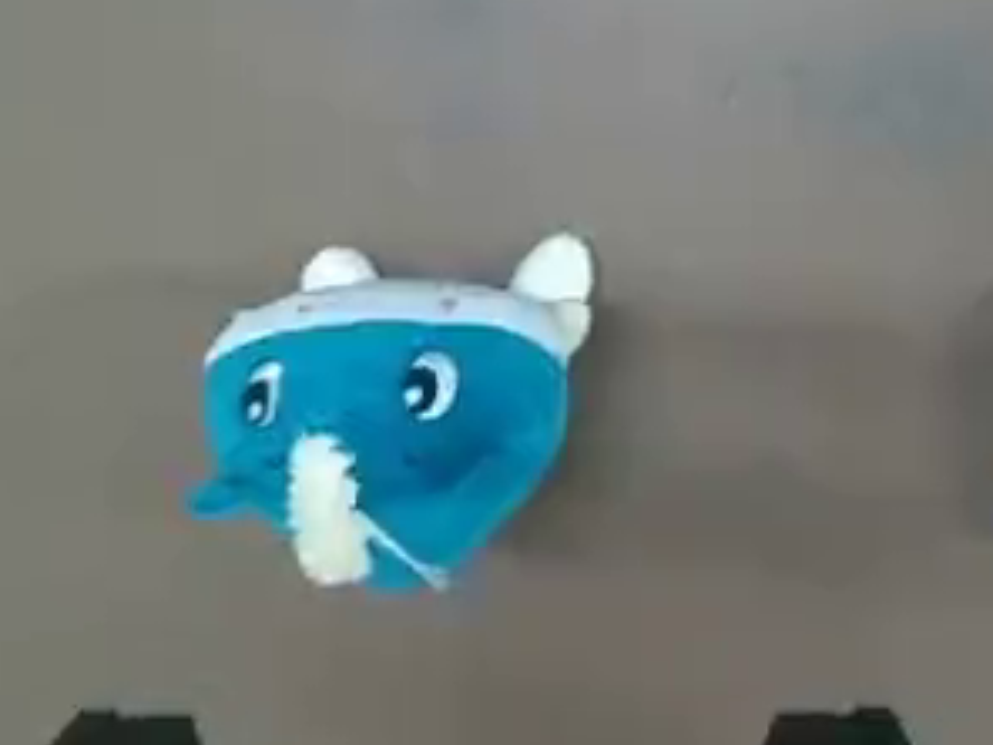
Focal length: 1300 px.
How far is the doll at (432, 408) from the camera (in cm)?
48.2
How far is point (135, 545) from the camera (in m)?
0.658
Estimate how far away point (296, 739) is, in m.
0.674
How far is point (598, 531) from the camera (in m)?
0.644
